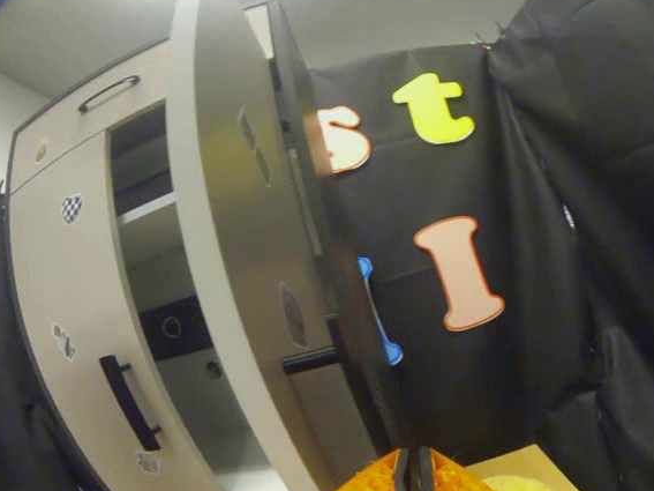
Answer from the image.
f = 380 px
<question>What's the depth to point <291, 103>?</question>
<answer>around 395 millimeters</answer>
<question>Checking: how far is point <589, 348> from my camera right now?</question>
<answer>around 765 millimeters</answer>
<question>Tell me how far into the scene point <407, 307> sits, measured from the camera.</question>
<answer>around 881 millimeters</answer>
<question>Find how much deeper point <353, 108> is than point <557, 193> in this image.</question>
<answer>around 157 millimeters</answer>
<question>Is distance camera to point <506, 318> smaller than 400 millimeters? True or false?</question>
<answer>false</answer>
<question>Can you estimate how far point <556, 214> is from point <589, 348>?</question>
<answer>around 432 millimeters</answer>
<question>Let me know the depth of point <556, 214>.</question>
<answer>around 842 millimeters</answer>
<question>how far between point <291, 103> and point <506, 318></question>
<answer>around 798 millimeters</answer>
